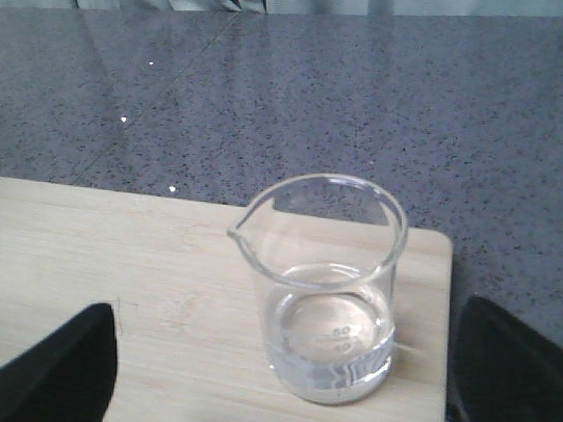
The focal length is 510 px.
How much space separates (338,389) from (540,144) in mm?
218

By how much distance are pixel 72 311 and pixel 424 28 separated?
394mm

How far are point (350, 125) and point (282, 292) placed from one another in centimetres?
22.3

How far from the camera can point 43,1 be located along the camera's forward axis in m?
0.605

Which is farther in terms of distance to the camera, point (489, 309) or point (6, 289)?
point (6, 289)

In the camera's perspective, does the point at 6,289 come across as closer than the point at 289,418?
No

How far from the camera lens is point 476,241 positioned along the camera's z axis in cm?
24.4

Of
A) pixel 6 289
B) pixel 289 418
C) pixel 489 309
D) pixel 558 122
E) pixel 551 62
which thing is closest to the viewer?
pixel 489 309

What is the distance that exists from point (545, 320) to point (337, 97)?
0.222 m

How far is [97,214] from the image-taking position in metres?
0.257

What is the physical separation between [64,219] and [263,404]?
0.479 feet

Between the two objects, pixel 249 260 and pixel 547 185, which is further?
pixel 547 185

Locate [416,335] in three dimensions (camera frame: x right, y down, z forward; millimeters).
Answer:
(49, 45, 184)

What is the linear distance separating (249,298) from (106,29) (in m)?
0.429

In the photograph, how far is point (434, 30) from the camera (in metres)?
0.459

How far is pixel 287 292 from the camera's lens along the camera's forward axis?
0.454ft

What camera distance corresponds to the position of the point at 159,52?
0.470m

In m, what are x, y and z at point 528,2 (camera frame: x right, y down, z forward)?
(0.226, -0.191, 0.462)

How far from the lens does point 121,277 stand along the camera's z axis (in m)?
0.221

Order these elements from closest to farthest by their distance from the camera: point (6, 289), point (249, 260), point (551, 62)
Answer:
point (249, 260) → point (6, 289) → point (551, 62)

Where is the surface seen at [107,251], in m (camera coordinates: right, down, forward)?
(-0.079, 0.018, 0.235)

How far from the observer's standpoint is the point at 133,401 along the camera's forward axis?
174mm

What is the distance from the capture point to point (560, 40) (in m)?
0.421
